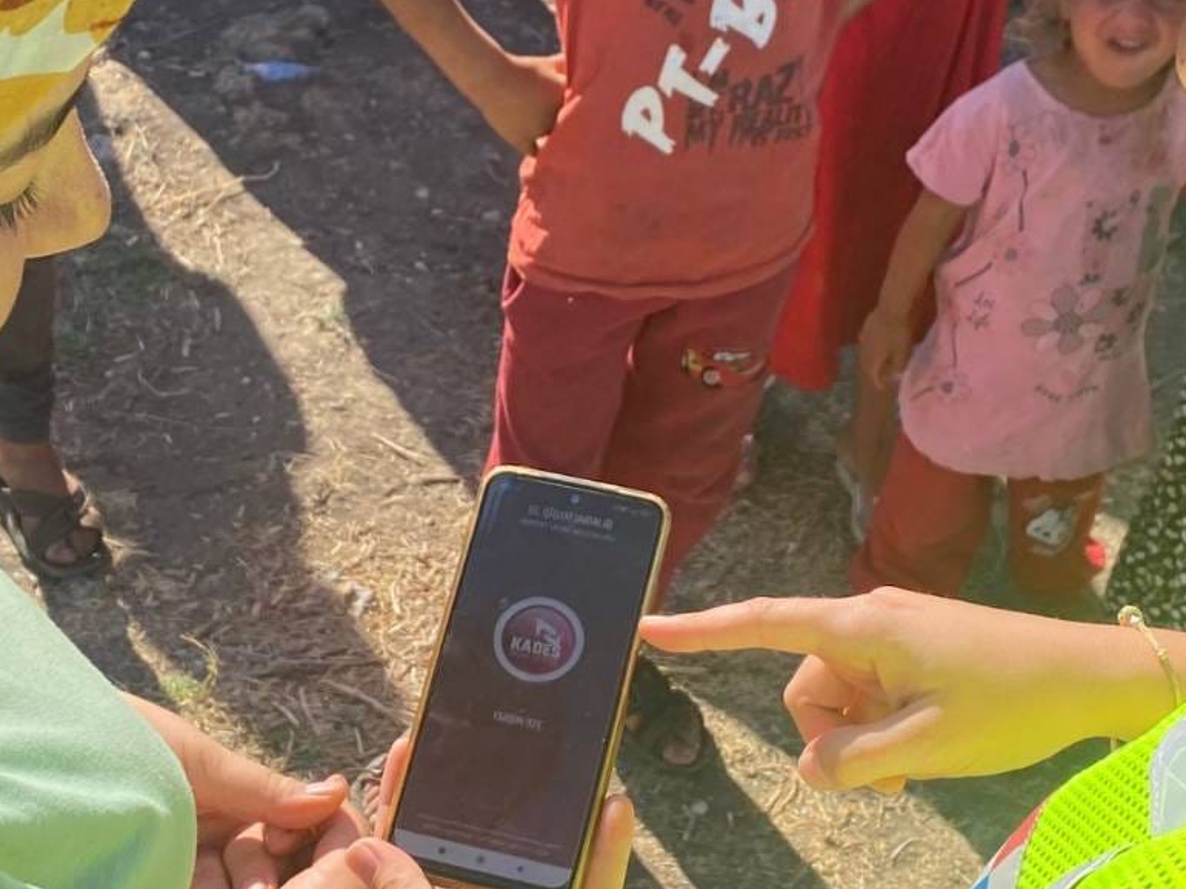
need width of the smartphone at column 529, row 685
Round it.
7 cm
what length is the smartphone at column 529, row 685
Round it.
15 cm
